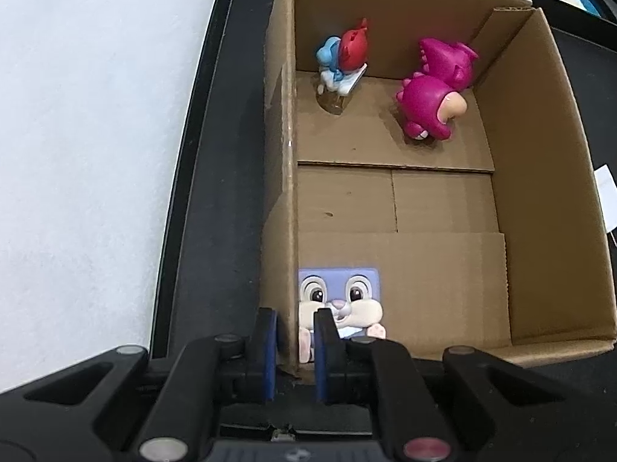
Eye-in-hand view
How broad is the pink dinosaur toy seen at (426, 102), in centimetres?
Approx. 3.5 cm.

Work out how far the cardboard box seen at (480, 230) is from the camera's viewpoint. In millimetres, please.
Approx. 271 mm.

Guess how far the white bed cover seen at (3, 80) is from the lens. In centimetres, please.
Approx. 27.2 cm.

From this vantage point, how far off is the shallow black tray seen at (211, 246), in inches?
Approx. 10.2 in.

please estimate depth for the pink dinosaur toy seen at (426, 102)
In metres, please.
Approx. 0.255 m.

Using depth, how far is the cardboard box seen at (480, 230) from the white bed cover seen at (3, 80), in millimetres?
Approx. 352 mm.

